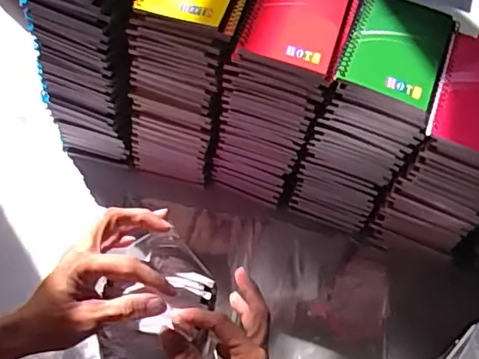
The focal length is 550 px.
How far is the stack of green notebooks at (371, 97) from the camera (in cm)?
59.0
